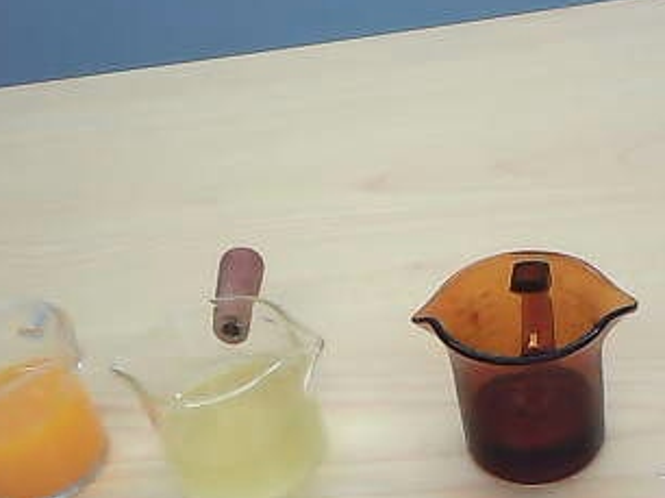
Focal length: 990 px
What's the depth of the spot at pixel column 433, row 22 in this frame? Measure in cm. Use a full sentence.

The depth of the spot at pixel column 433, row 22 is 68.2 centimeters.

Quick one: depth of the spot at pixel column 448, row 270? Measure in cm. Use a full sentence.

From the viewpoint of this photo, the spot at pixel column 448, row 270 is 44.9 centimeters away.

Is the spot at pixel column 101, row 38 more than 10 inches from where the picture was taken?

Yes.

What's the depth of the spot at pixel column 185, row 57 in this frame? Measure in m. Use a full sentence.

From where the picture was taken, the spot at pixel column 185, row 57 is about 0.721 meters away.

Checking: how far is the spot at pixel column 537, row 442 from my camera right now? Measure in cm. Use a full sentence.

The z-distance from the camera to the spot at pixel column 537, row 442 is 32.4 centimeters.

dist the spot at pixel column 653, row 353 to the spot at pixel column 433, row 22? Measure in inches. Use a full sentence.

From the spot at pixel column 653, row 353 to the spot at pixel column 433, row 22 it is 14.3 inches.

